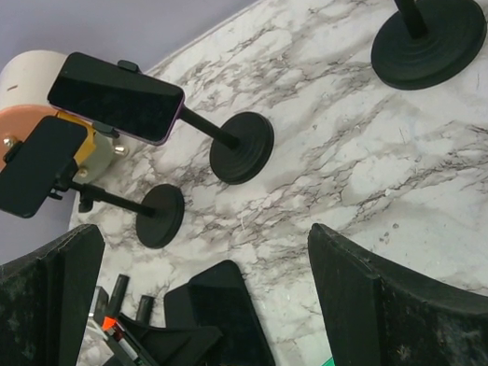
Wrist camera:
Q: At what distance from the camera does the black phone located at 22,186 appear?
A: 449 mm.
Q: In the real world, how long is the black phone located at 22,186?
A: 144 mm.
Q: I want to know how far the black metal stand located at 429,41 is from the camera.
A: 382 mm.
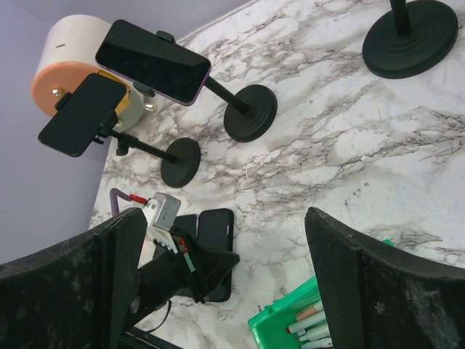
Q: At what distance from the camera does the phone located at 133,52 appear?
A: 374 mm.
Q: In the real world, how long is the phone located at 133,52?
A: 145 mm.
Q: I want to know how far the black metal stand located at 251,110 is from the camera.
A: 515 mm.
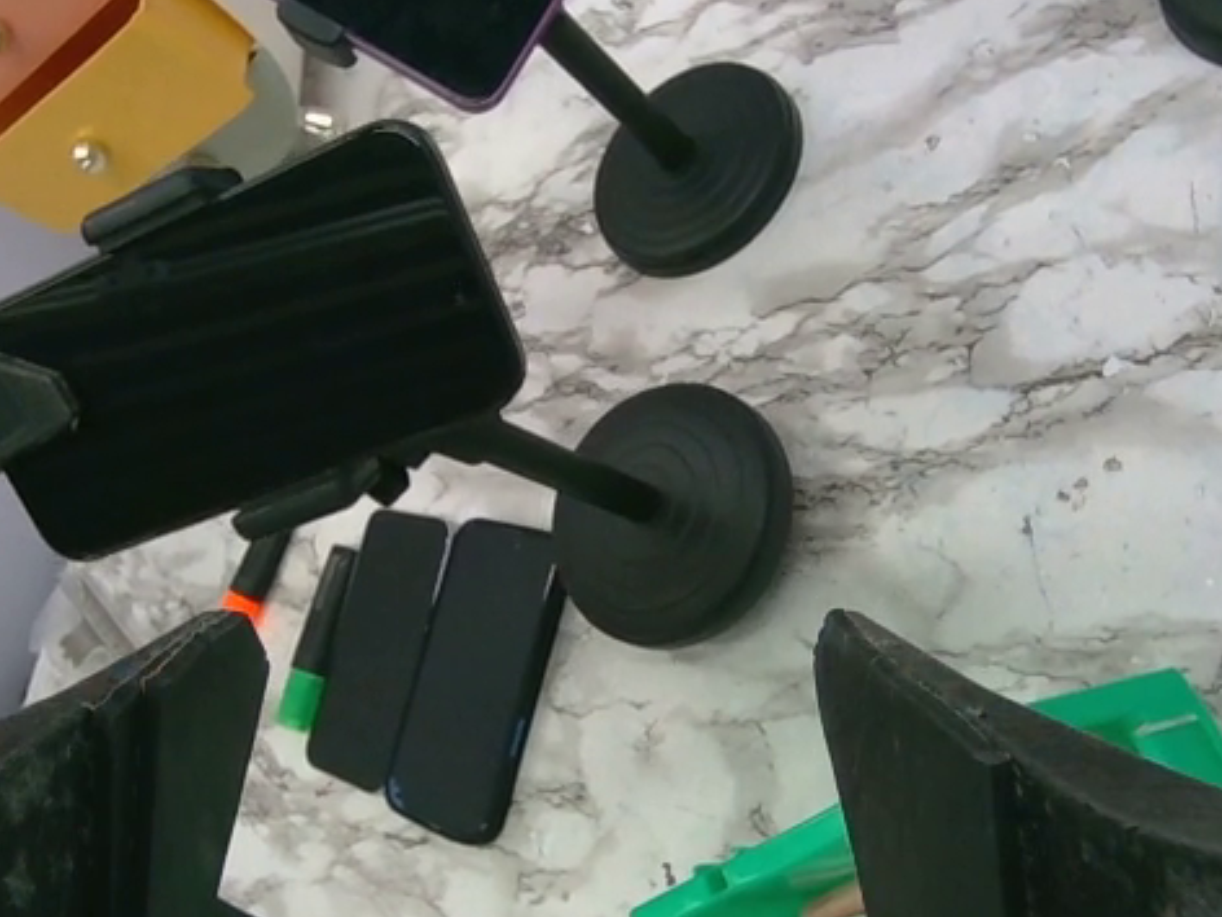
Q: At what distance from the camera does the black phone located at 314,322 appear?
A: 241 mm.
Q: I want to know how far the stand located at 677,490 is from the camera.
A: 431 mm.
